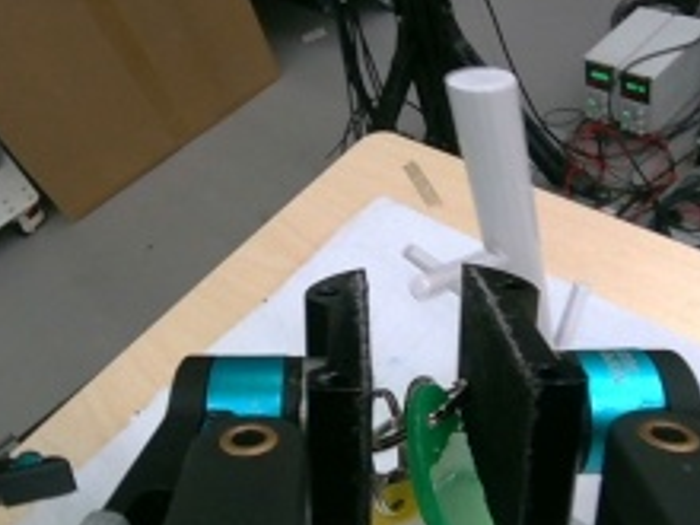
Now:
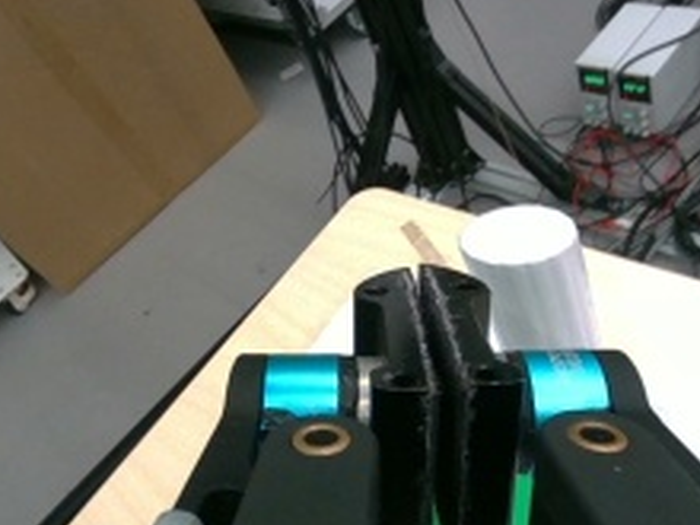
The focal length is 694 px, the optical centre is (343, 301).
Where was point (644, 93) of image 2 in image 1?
[644, 94]
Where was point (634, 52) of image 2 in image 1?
[640, 54]
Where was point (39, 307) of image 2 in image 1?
[47, 230]
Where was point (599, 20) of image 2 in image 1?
[613, 20]
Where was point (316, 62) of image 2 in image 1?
[342, 25]
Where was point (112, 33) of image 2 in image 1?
out of view
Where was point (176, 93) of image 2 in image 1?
[201, 41]
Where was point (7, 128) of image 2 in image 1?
[37, 53]
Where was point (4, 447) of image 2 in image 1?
[1, 356]
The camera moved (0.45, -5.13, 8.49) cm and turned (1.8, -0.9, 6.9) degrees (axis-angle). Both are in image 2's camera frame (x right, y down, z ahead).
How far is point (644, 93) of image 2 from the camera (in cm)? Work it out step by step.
In image 1: (644, 94)
Lens distortion: small
With the camera's turn undone = (644, 94) rotated by (-1.8, 0.9, -6.9) degrees = (628, 81)
Shift in x = 628 − 644 = -16 px
Pixels from centre = 628 − 343 = 285 px
Depth = (focal length × move right − pixels from centre × move ahead) ÷ shift = (694 × 0.45 − 285 × 8.49) ÷ (-16) = (312.3 − 2419.65) ÷ (-16) = -2107.35 ÷ (-16) = 131.7 cm
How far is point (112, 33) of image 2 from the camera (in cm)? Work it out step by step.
In image 1: out of view, so can't triangulate
Depth ≈ 162.8 cm
